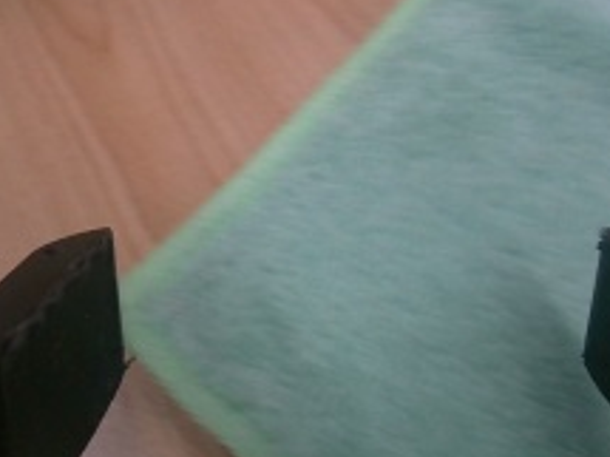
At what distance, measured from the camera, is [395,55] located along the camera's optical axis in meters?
0.15

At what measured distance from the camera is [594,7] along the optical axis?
15.0 centimetres

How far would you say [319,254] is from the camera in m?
0.13

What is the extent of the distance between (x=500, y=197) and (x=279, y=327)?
54 millimetres

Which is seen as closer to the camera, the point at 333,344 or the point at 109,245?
the point at 109,245

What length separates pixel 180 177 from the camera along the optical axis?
143 millimetres

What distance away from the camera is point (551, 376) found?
0.11m

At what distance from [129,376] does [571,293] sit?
89mm

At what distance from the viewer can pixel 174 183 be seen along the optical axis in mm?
143

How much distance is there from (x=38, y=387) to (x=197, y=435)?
5.6cm

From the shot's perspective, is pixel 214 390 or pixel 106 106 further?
pixel 106 106

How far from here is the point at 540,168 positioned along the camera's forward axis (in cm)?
13.3

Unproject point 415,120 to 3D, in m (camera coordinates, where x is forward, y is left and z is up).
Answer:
(0.142, -0.025, 0.025)

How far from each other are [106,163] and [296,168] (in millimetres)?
46

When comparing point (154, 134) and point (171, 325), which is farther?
point (154, 134)

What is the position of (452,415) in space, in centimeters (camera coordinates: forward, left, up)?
(11.3, -2.7, -3.4)

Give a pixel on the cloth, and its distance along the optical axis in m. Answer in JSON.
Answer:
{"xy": [554, 171], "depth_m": 0.132}

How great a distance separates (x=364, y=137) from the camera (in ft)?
0.47
